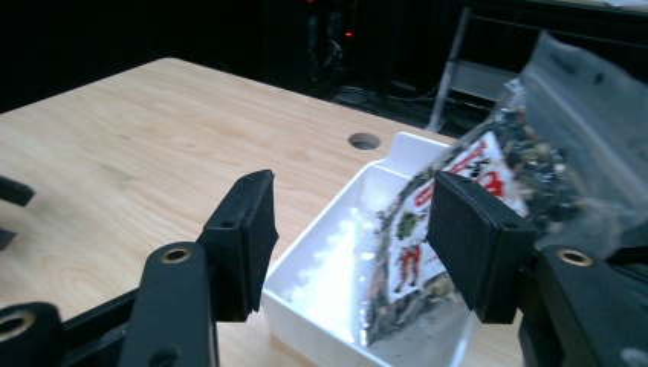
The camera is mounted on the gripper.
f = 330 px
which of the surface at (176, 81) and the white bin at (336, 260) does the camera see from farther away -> The surface at (176, 81)
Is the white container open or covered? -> It is open at the top, with no lid on it.
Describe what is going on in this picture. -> Two black gripper fingers are positioned around a clear plastic bag with a printed label, which is in or just above a white container. The container is on a light wooden table with a round hole in its top. The background is dark, with some cables and small red lights.
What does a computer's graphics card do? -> It produces the images that are shown on the screen.
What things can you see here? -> I can see black gripper parts, a clear bag with a printed label, a white container, a wooden table, and some cables in the background.
